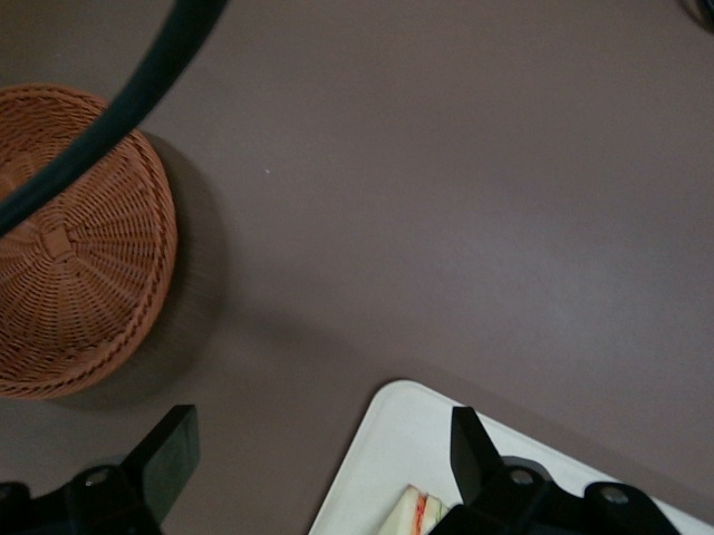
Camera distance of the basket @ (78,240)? Approx. 432 mm
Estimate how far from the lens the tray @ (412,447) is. Approx. 403 mm
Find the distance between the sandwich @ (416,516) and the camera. Approx. 399 mm
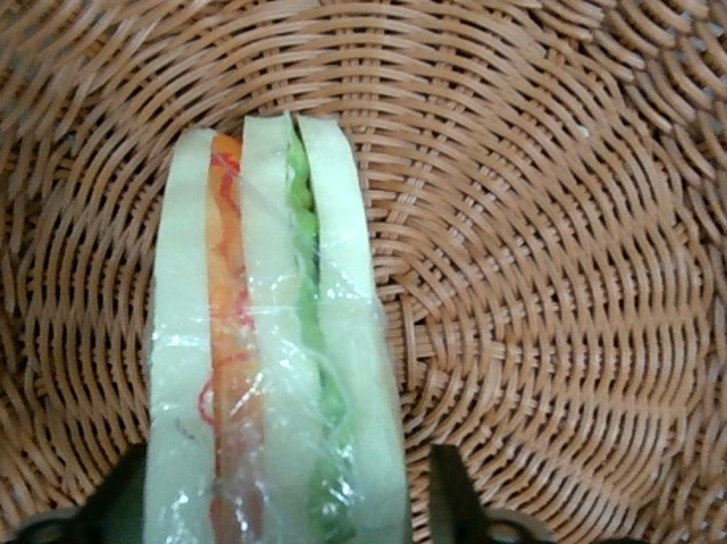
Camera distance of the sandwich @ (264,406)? Approx. 118 mm
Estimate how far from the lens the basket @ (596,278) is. Approx. 188 mm
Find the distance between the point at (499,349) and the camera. Approx. 190 mm
